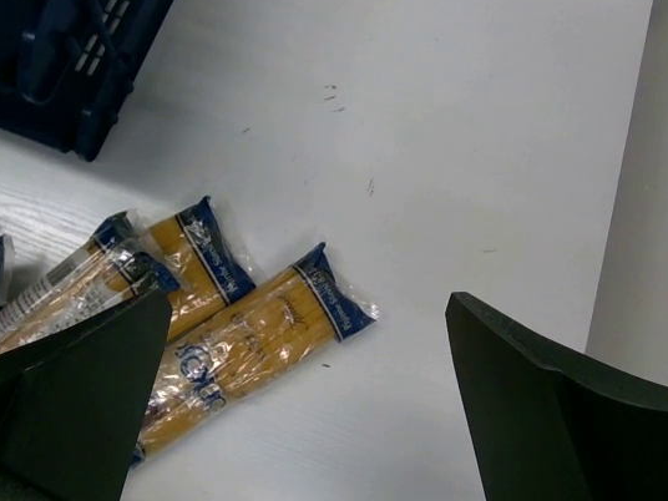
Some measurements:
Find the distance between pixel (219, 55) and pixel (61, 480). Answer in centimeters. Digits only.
39.9
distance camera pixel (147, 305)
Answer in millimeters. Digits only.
133
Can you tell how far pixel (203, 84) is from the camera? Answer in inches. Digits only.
16.4
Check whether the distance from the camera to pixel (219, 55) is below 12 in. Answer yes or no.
No
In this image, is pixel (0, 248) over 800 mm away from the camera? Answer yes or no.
No
